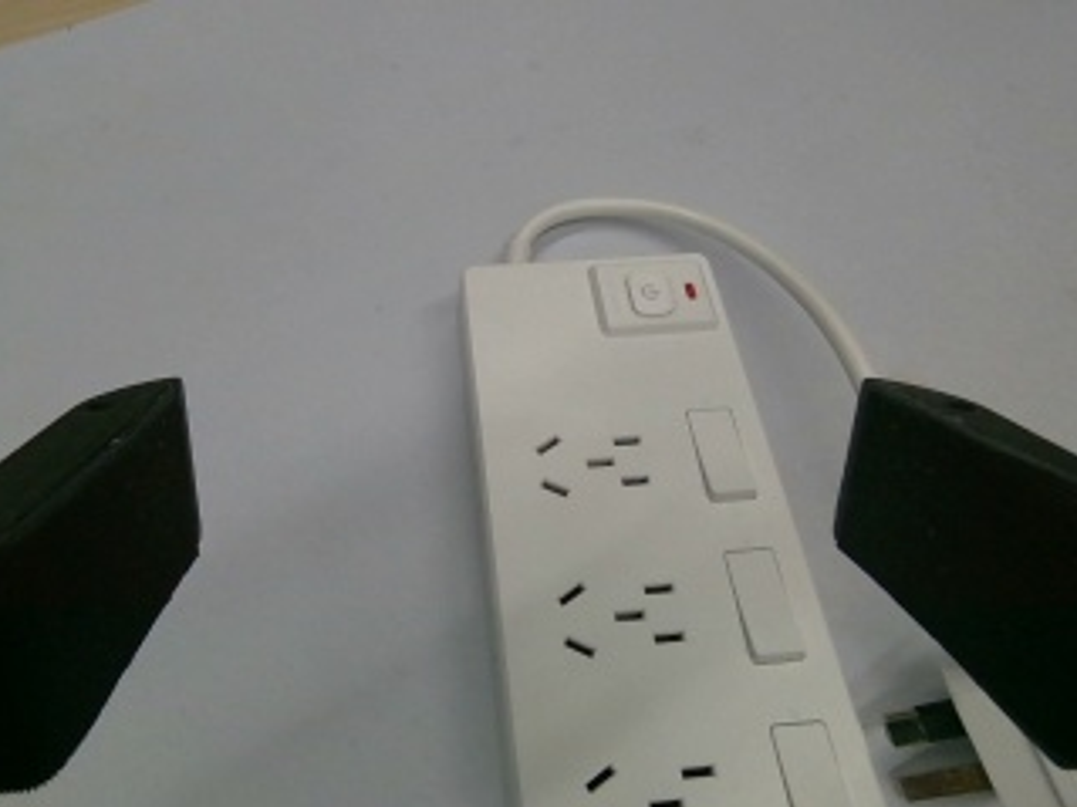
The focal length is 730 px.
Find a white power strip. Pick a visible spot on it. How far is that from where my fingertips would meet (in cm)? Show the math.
Where the fingertips would meet: pixel (536, 447), depth ~ 11.2 cm
White power strip: pixel (680, 707), depth ~ 17.9 cm
Forward = object depth - fingertip depth = 17.9 - 11.2 = 6.7 cm
Right of the fingertips ~ 4.2 cm
Down from the fingertips ~ 6.8 cm
Straight-line distance = sqrt(forward**2 + right**2 + down**2) = sqrt(6.7**2 + 4.2**2 + 6.8**2) = 10.4 cm
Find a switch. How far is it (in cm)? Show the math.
Location: (764, 609)
Edge pixels: (751, 551), (779, 662)
Size in the image = sqrt((779 - 751)**2 + (662 - 551)**2) = 114 px
Actual size ~ 2.9 cm
Distance = focal length * actual size / size in the image = 730 * 2.9 / 114 = 18.6 cm
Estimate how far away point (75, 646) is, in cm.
7.2
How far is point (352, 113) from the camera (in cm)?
32.3
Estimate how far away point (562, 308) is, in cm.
23.9
